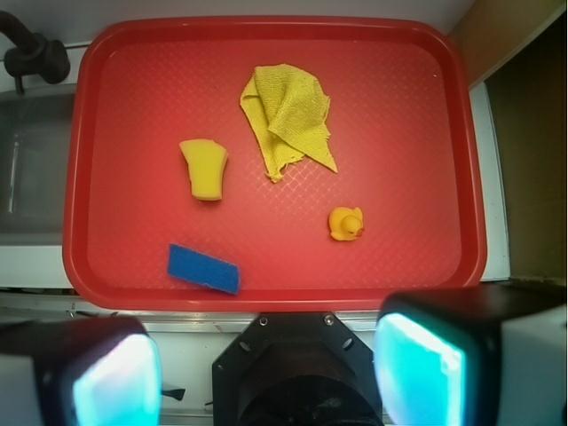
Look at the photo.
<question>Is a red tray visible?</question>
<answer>Yes</answer>
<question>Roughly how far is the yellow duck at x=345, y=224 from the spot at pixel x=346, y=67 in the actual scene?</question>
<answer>17.4 centimeters</answer>
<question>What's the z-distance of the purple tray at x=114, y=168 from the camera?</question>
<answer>There isn't a purple tray in this view.</answer>
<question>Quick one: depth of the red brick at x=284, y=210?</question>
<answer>I can't see the red brick here.</answer>
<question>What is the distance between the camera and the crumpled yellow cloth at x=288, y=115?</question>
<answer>26.9 centimeters</answer>
